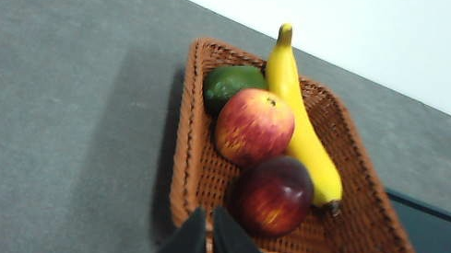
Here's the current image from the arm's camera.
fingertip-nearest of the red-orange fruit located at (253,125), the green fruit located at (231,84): The red-orange fruit
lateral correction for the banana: Right: 0.092 m
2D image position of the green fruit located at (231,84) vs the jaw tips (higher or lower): Higher
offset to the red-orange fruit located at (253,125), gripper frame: Right: 0.036 m; down: 0.061 m; forward: 0.232 m
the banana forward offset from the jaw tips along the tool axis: 0.293 m
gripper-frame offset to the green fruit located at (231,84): Right: 0.021 m; down: 0.043 m; forward: 0.300 m
